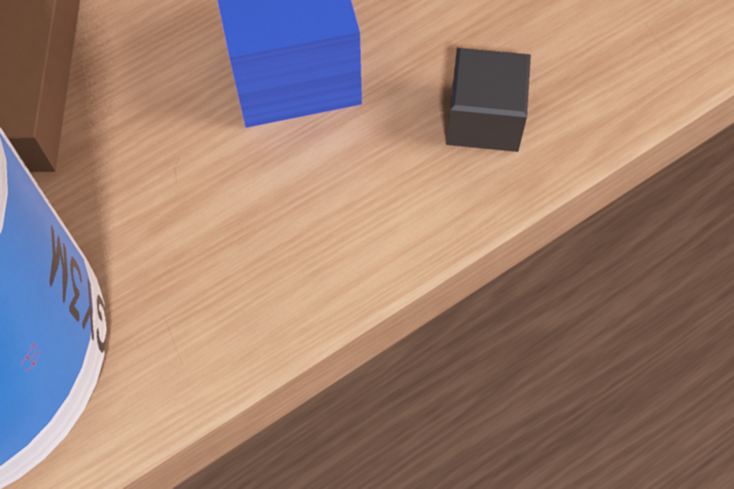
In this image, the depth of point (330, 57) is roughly 276 mm.
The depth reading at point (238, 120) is 299 mm.
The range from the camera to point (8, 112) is 278 mm.
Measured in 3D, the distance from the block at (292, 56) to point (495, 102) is 57 mm.
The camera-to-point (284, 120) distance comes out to 299 mm.
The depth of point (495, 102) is 276 mm.
